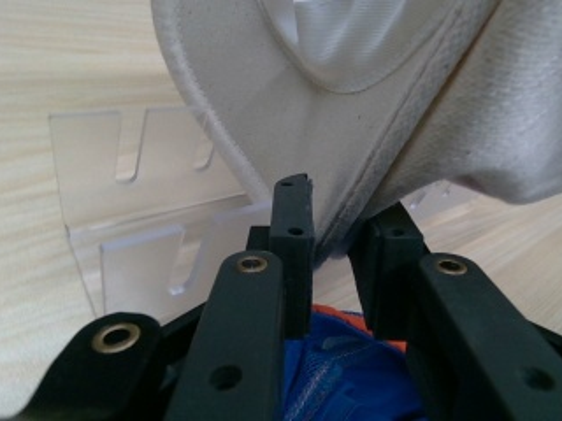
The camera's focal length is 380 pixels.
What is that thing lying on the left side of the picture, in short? It's a clear, plastic-looking item with narrow slots cut into it.
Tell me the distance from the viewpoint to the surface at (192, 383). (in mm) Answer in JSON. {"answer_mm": 49}
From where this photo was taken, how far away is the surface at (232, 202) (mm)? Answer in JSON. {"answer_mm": 236}
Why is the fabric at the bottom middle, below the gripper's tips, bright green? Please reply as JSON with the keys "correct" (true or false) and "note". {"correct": false, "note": "The fabric at the bottom middle is mostly blue, not bright green."}
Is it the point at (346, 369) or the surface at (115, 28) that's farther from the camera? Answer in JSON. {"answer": "surface at (115, 28)"}
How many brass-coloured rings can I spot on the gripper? There are three brass-coloured rings in view.
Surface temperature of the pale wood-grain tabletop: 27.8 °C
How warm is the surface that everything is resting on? 27.8 °C
